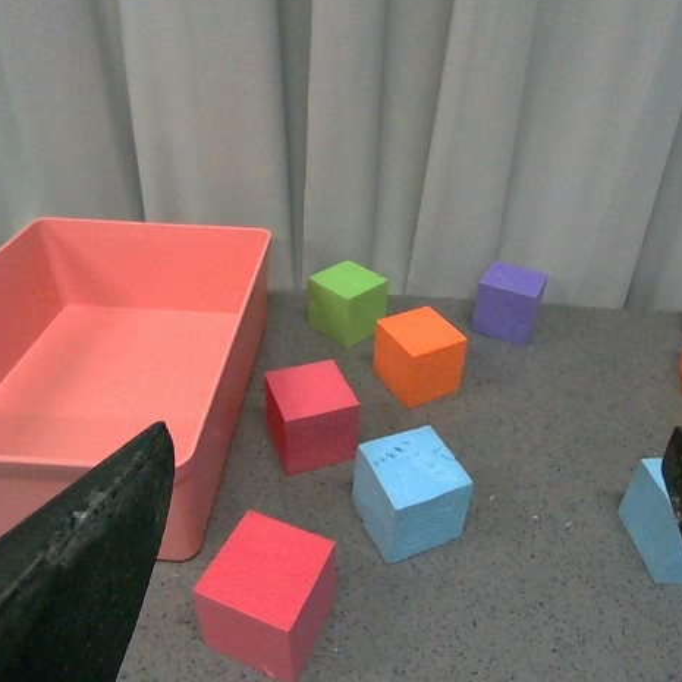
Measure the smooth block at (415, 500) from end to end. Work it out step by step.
Actual size ≈ 8.2 cm
Edge pixels: (391, 435), (433, 546)
Apparent size = √((433 − 391)² + (546 − 435)²) = 119 px
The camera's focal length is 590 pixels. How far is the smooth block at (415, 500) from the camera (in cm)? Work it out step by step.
Distance from the camera = focal length × actual size / apparent size = 590 × 8.2 / 119 = 40.7 cm
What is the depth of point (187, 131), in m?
0.615
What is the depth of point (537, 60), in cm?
57.3
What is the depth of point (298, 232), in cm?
68.3
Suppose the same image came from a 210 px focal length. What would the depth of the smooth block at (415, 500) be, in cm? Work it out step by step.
Distance from the camera = focal length × actual size / apparent size = 210 × 8.2 / 119 = 14.5 cm
